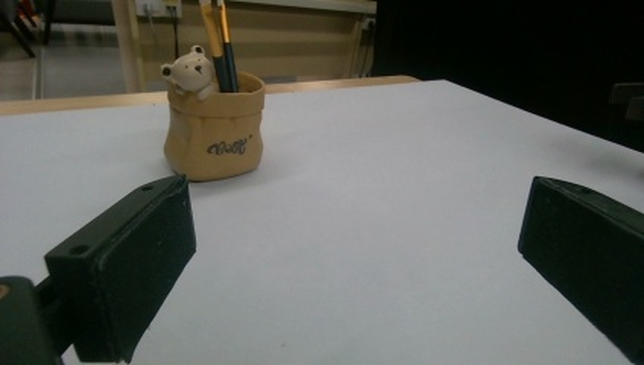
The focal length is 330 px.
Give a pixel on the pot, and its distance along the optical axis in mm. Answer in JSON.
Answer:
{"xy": [213, 128], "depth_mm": 256}

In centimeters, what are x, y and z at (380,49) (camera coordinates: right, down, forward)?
(28.7, -64.8, 160.3)

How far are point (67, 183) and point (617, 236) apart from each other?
0.318 metres

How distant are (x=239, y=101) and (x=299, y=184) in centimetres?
9.1

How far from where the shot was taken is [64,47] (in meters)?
2.803

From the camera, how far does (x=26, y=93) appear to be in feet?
6.425

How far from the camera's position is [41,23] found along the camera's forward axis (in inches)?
115.75

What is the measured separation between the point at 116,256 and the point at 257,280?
0.492 ft

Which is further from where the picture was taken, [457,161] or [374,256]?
[457,161]

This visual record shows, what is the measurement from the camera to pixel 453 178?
1.155ft

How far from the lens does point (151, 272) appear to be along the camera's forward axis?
71 mm

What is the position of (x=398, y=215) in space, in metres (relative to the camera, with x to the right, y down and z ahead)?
(0.066, 0.028, 0.281)

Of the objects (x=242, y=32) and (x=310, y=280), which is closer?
(x=310, y=280)

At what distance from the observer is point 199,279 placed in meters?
0.197

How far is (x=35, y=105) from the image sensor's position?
0.399 m

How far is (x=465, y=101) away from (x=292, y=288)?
0.535 meters

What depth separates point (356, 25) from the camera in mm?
1866

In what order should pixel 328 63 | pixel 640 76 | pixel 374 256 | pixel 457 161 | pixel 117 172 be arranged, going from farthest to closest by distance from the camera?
pixel 328 63 > pixel 640 76 > pixel 457 161 > pixel 117 172 > pixel 374 256
